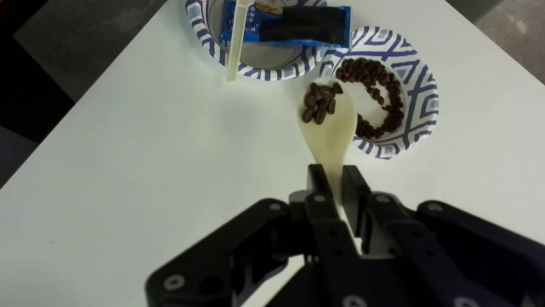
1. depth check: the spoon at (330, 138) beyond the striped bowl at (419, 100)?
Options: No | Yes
No
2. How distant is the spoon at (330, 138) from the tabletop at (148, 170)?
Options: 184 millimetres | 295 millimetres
184 millimetres
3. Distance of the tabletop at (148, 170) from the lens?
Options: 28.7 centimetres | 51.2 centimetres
28.7 centimetres
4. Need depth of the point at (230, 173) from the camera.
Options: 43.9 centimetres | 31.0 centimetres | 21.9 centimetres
31.0 centimetres
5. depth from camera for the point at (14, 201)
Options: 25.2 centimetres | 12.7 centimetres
25.2 centimetres
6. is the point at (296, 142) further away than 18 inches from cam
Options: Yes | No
No
